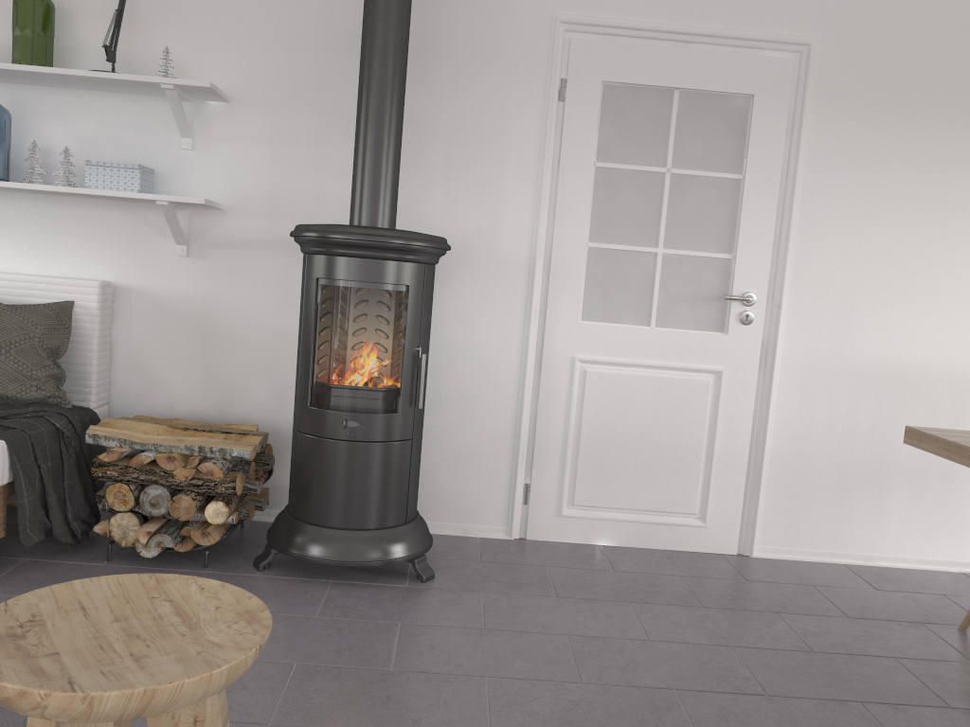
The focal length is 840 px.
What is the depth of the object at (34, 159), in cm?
316.0
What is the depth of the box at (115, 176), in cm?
314.3
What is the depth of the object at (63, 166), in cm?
313.3
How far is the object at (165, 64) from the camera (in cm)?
310.1
